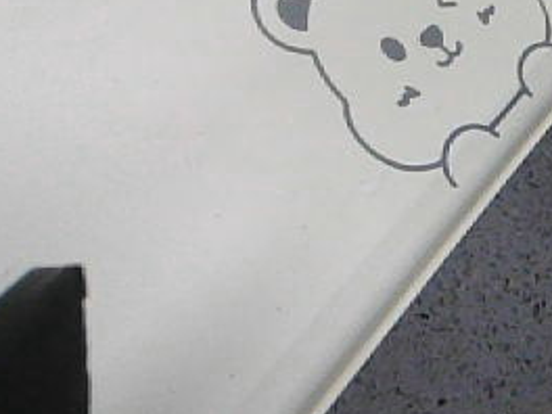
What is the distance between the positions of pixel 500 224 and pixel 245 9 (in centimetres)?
11.3

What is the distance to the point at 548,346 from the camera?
335 mm

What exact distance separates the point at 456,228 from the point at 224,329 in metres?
0.082

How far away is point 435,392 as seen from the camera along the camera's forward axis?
0.317 m

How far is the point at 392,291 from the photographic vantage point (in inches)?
12.54

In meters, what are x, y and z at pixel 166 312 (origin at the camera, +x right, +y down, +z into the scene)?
(-0.030, 0.029, 0.296)

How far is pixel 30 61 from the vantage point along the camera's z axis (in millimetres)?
314

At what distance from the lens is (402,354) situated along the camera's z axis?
0.318 metres

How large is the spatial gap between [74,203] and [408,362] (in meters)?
0.109

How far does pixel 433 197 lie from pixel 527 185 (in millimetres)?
41

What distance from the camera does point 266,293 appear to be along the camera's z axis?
30.7cm

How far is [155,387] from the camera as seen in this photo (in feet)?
0.942

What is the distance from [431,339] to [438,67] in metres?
0.098

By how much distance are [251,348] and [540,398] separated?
0.095 metres

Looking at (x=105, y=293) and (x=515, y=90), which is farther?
(x=515, y=90)

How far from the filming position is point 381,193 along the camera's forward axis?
33.3 cm

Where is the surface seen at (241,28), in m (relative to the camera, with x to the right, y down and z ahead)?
(-0.012, -0.059, 0.342)

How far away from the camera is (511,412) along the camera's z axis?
0.322 meters

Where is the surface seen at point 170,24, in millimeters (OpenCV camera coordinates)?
(-35, -59, 334)

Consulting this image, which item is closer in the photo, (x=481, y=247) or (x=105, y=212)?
(x=105, y=212)
